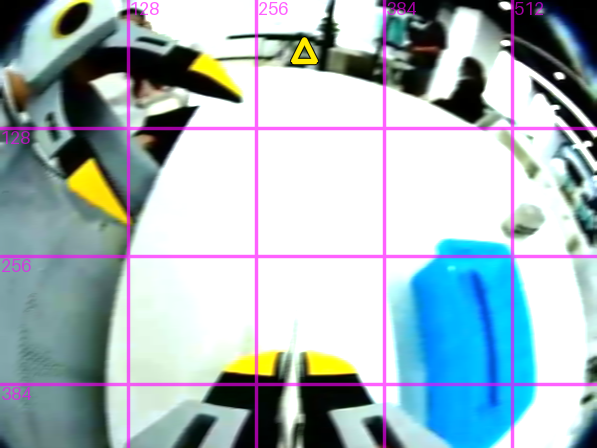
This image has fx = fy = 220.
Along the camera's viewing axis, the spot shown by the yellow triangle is 144.4 centimeters out.
